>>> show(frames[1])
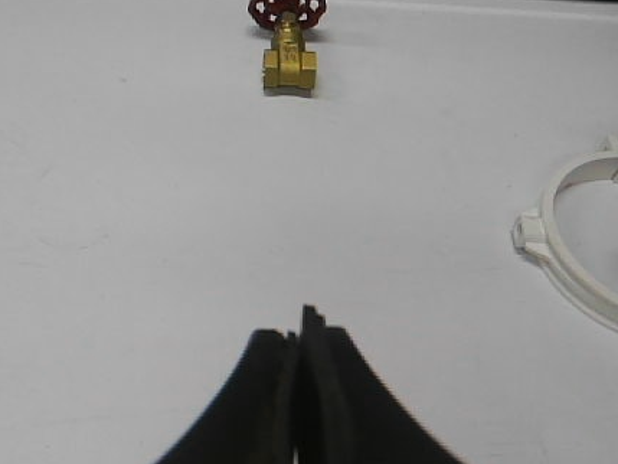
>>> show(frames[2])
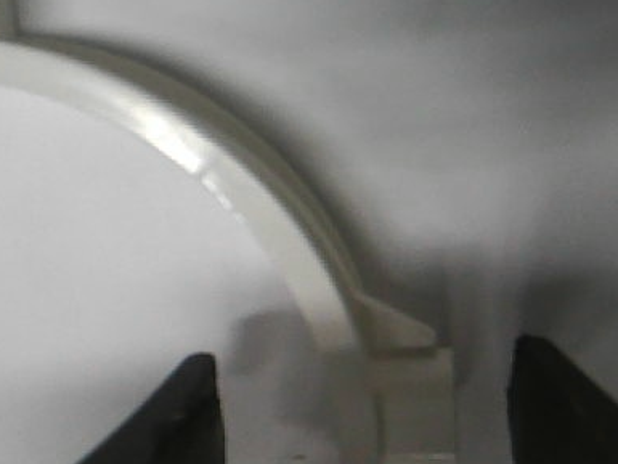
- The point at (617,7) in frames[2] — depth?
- about 116 millimeters
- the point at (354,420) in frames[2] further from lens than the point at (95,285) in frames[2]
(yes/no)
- no
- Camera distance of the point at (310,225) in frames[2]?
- about 117 millimeters
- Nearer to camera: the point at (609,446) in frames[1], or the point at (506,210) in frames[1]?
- the point at (609,446) in frames[1]
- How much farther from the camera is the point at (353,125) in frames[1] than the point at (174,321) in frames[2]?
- 316 millimeters
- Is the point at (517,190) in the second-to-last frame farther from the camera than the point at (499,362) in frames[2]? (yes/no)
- yes
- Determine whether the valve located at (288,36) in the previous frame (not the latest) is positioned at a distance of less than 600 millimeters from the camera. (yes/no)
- yes
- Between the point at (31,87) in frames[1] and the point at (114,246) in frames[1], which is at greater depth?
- the point at (31,87) in frames[1]
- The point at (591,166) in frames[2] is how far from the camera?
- about 121 millimeters
